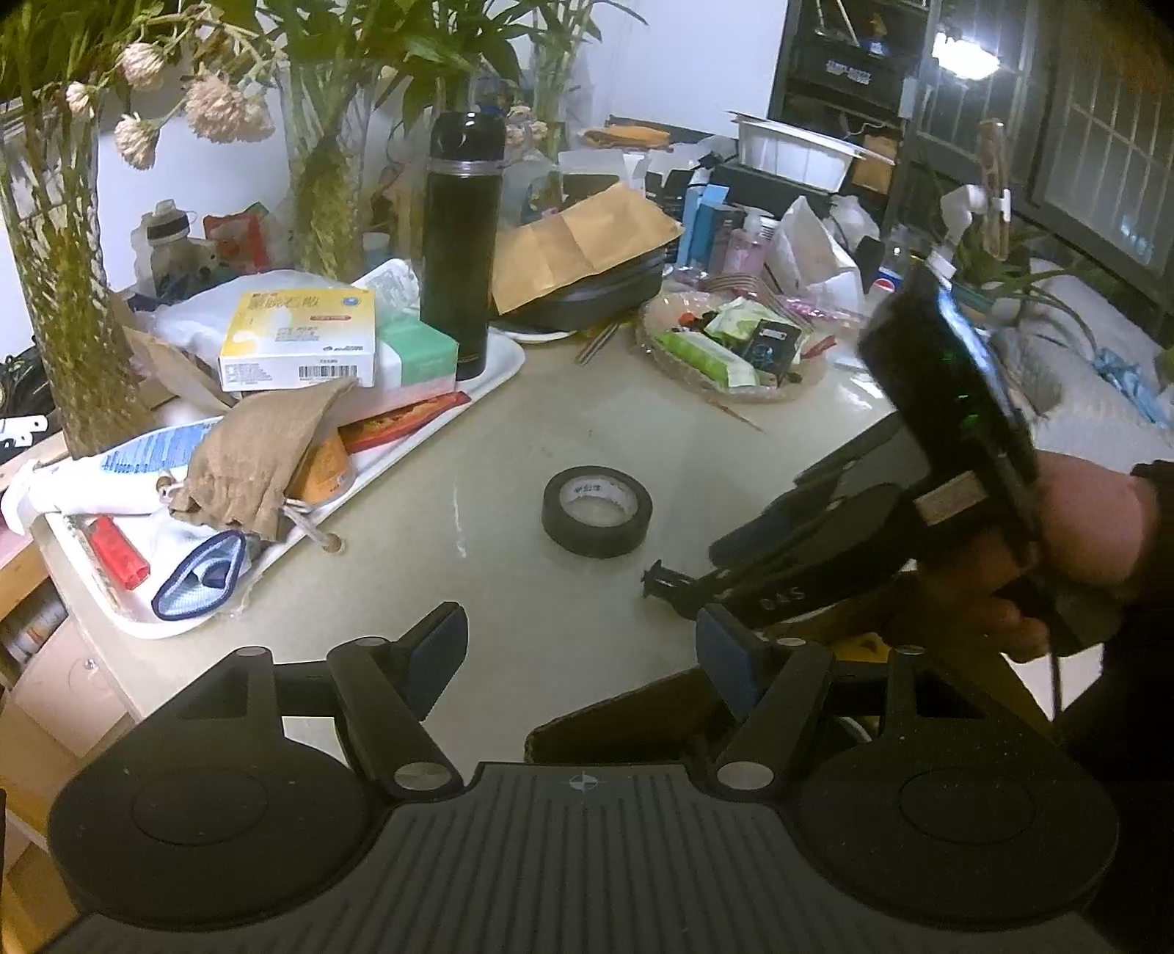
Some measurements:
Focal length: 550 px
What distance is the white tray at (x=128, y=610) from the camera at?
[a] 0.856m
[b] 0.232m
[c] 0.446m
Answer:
[b] 0.232m
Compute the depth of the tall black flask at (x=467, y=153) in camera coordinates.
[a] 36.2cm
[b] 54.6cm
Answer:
[a] 36.2cm
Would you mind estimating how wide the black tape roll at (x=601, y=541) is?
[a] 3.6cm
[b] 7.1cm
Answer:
[b] 7.1cm
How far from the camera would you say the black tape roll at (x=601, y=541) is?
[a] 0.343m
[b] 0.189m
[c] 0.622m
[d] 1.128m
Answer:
[a] 0.343m
